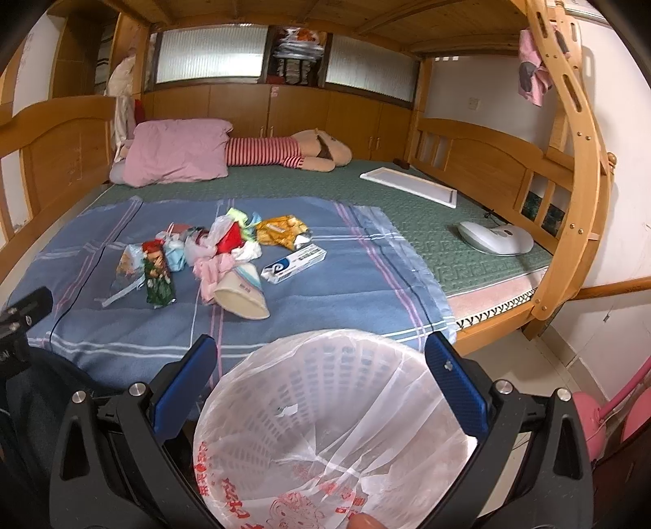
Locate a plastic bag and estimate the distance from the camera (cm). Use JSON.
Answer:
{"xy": [326, 427], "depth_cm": 37.4}

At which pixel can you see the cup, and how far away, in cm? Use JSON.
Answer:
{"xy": [240, 294], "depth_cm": 35.1}

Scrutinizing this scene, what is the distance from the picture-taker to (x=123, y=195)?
2.443 ft

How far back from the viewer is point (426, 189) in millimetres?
1227

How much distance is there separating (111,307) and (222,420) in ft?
0.984

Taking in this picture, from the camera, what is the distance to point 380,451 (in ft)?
0.996

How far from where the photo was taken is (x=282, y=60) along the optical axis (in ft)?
4.225

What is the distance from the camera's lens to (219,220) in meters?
0.451

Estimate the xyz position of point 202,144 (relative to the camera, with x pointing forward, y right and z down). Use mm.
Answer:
(958, -549, -544)

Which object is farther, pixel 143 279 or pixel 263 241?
pixel 263 241

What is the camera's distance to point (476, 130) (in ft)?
3.610

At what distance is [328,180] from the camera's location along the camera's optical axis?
1090 mm

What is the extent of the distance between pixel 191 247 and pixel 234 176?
692 millimetres

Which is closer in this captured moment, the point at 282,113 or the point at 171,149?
the point at 171,149

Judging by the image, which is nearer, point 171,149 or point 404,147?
point 171,149

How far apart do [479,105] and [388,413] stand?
1669mm

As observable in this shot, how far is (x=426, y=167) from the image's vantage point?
1.590m

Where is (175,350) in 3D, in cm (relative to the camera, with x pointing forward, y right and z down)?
(29.6, -21.0, 12.4)

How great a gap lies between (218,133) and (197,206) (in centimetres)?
58.0
